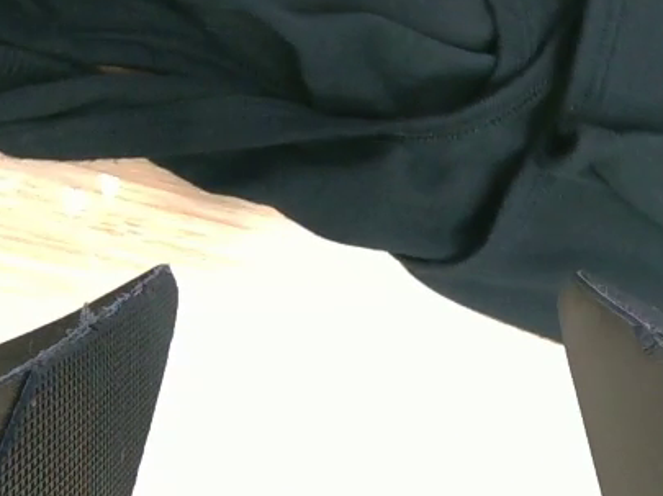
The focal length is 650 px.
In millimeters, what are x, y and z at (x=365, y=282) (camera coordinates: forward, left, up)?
(223, -12, -12)

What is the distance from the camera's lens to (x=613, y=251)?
24.6cm

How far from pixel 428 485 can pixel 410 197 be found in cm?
11.7

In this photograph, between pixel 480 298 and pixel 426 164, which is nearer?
pixel 426 164

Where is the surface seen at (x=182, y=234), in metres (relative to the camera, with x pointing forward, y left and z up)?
(0.201, 0.045, 0.004)

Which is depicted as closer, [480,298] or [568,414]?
[480,298]

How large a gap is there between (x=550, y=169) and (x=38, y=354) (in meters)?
0.168

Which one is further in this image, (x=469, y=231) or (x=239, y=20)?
(x=469, y=231)

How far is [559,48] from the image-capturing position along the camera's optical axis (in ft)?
0.690

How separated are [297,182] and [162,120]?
0.043 meters

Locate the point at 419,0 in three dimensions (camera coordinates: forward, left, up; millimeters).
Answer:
(199, -28, 79)

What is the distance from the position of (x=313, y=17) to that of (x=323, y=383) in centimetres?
12.2

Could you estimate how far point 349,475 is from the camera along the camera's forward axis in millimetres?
240

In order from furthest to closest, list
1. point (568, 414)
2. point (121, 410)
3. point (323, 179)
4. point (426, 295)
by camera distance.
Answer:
1. point (568, 414)
2. point (426, 295)
3. point (323, 179)
4. point (121, 410)

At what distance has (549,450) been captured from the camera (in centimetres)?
26.7

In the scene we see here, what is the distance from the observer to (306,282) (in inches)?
8.54

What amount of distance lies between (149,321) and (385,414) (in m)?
0.124

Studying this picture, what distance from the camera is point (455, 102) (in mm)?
212

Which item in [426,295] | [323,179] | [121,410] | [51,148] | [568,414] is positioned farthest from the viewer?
[568,414]

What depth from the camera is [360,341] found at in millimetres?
228

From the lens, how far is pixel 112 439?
4.72 inches

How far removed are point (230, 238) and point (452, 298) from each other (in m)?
0.083

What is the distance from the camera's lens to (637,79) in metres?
0.221
